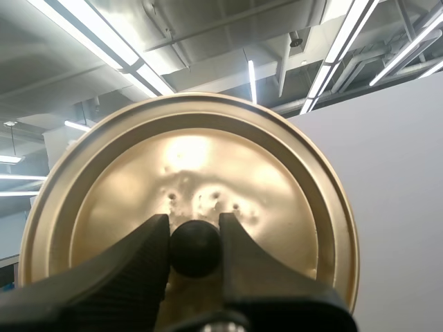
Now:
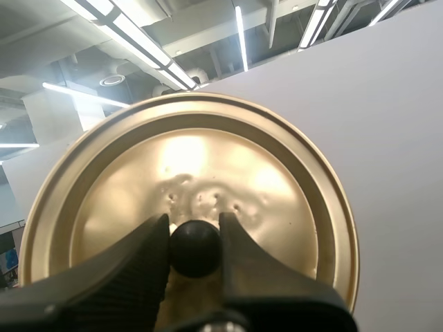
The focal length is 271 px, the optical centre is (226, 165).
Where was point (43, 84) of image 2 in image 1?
[65, 122]
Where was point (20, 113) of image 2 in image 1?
[39, 147]
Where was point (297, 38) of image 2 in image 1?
[306, 89]
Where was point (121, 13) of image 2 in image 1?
[144, 63]
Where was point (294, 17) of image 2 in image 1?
[303, 70]
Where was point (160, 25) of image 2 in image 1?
[178, 74]
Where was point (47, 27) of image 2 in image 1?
[78, 73]
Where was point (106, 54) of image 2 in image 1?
[126, 98]
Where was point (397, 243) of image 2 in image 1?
[405, 300]
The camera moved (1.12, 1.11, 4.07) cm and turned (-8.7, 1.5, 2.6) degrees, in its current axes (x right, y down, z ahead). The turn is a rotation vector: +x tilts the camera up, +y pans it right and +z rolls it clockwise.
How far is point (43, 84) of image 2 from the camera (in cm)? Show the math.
Same point in image 1: (65, 122)
Lens distortion: small
Corrected for the turn = (65, 122) rotated by (8.7, -1.5, -2.6) degrees = (47, 85)
Parallax in x = 47 − 43 = 4 px, too small to triangulate
Depth by eye ≈ 303.3 cm
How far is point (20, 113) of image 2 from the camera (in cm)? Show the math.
Same point in image 1: (39, 147)
Lens distortion: small
Corrected for the turn = (39, 147) rotated by (8.7, -1.5, -2.6) degrees = (23, 113)
Parallax in x = 23 − 20 = 3 px, too small to triangulate
Depth by eye ≈ 390.8 cm
